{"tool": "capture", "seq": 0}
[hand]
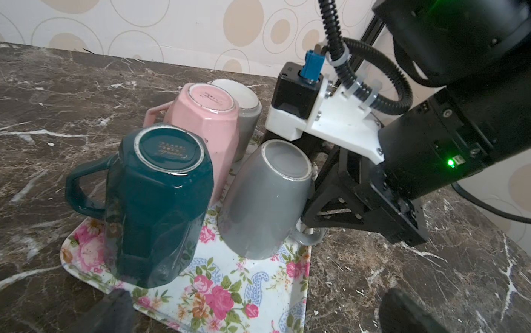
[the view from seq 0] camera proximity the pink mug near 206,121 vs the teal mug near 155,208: teal mug
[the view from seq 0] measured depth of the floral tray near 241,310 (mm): 233
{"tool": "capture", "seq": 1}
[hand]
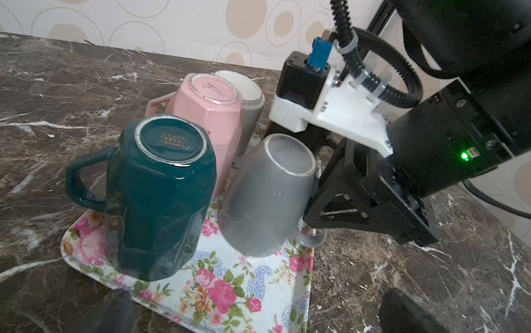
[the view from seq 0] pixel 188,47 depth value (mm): 545
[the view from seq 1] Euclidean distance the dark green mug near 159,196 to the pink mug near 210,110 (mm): 89
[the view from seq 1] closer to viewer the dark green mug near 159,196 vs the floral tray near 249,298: dark green mug
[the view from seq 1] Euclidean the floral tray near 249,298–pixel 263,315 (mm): 18
